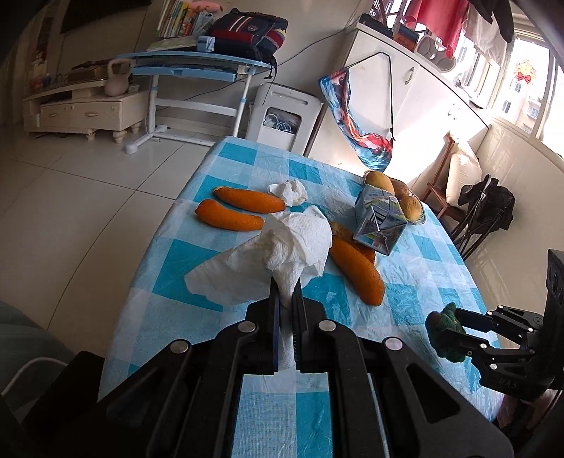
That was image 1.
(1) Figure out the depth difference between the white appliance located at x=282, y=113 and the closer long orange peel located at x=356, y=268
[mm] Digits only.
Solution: 879
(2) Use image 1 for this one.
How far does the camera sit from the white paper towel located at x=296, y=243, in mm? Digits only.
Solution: 109
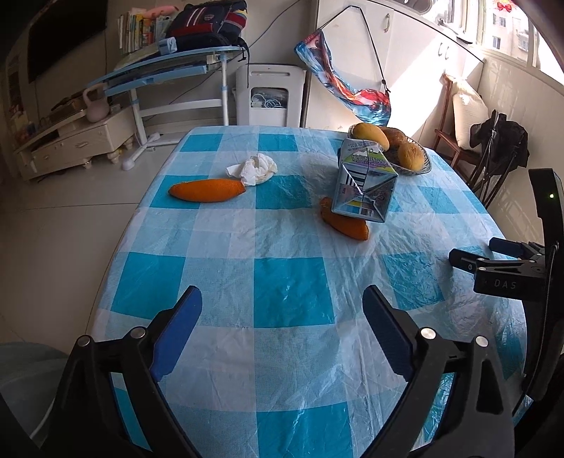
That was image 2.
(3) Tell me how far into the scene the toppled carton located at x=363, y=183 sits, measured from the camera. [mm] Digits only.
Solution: 149
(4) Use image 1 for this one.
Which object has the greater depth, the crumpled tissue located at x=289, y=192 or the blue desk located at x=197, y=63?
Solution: blue desk
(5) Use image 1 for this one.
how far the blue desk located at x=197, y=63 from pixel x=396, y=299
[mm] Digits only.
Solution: 1115
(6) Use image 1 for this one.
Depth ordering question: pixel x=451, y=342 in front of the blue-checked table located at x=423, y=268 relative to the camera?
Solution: Yes.
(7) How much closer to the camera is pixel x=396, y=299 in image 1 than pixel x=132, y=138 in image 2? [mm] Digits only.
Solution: 927
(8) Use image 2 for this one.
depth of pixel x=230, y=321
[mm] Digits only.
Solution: 130
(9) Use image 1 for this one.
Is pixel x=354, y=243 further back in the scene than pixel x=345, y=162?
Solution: No.
